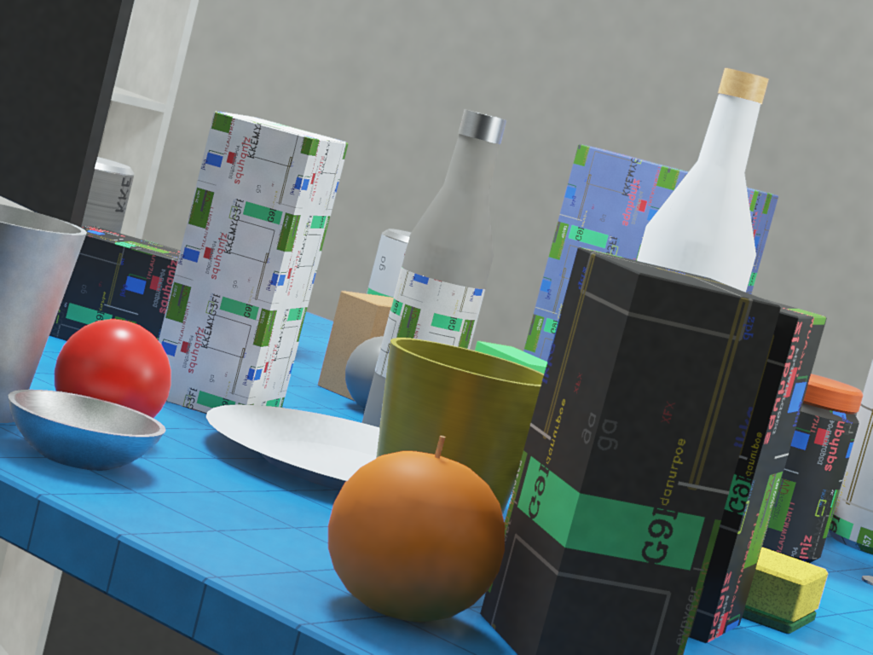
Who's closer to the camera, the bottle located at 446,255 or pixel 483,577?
The closer one is pixel 483,577.
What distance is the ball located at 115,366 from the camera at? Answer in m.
It's roughly 1.08 m from the lens.
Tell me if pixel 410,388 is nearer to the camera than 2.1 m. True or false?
true
